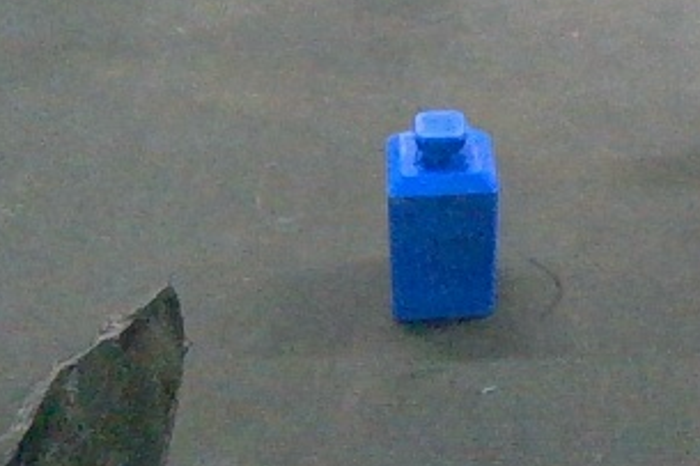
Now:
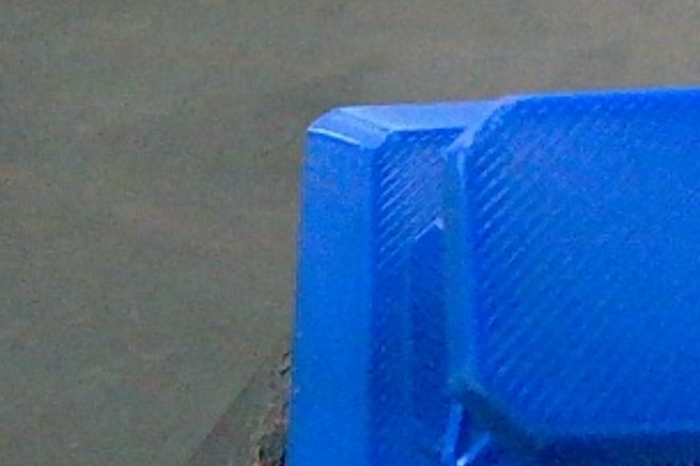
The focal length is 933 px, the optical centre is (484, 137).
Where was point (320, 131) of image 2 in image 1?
moved
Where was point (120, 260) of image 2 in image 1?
[238, 138]
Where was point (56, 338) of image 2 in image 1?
[185, 205]
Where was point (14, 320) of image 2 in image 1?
[140, 190]
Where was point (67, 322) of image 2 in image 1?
[194, 191]
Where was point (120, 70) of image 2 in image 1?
out of view
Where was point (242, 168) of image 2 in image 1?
[346, 59]
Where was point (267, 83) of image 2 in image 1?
out of view
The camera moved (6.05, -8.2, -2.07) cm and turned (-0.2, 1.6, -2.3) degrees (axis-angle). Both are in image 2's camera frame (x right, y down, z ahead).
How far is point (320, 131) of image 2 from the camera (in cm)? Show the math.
Match in image 1: it moved, so can't triangulate
Depth by eye: about 7.5 cm
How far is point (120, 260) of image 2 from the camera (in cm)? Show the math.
Match in image 1: (238, 138)
Lens distortion: small
Without the rotation = (238, 138) rotated by (0.2, -1.6, 2.3) degrees = (210, 124)
Parallax in y = 124 - 260 = -136 px
Pixels from centre = 124 - 137 = -13 px
Depth = (focal length * move down - pixels from centre * move ahead) / parallax = (933 * (-8.2) - (-13) * (-2.07)) / (-136) = (-7650.6 - 26.91) / (-136) = -7677.51 / (-136) = 56.5 cm
